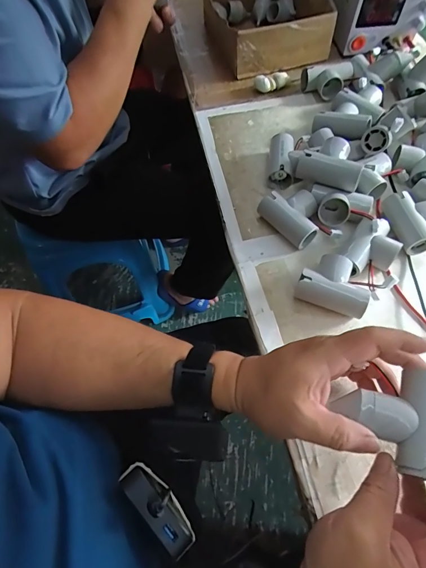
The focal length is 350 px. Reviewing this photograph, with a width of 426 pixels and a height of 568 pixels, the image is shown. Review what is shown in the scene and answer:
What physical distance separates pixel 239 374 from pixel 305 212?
0.223 meters

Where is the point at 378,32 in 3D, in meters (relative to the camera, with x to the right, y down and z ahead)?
(0.276, -0.417, 0.576)

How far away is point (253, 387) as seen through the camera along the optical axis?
0.290 meters

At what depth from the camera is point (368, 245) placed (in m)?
0.394

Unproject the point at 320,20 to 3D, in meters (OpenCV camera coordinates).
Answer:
(0.169, -0.415, 0.544)

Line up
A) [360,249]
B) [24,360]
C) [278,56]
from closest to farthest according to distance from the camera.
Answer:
[24,360] < [360,249] < [278,56]

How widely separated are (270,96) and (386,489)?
1.860ft

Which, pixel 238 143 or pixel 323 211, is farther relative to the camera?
pixel 238 143

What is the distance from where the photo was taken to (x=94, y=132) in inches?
19.53

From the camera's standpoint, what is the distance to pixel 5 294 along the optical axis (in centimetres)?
32.0

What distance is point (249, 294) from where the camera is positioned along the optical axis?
15.54 inches

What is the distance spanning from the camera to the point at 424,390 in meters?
0.267

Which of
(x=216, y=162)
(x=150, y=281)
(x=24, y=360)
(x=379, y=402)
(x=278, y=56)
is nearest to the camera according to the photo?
(x=379, y=402)

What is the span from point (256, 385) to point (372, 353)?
9.5 cm

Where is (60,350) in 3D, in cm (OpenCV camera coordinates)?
(-13.4, 5.9, 30.4)

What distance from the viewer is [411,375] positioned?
0.280 m

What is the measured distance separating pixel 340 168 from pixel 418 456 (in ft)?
1.023

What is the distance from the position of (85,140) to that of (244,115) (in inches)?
9.80

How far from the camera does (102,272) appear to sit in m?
1.322

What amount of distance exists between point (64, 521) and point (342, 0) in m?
0.790

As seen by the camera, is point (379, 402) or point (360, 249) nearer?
point (379, 402)

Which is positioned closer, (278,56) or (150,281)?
(278,56)

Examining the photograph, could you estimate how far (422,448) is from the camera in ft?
0.810
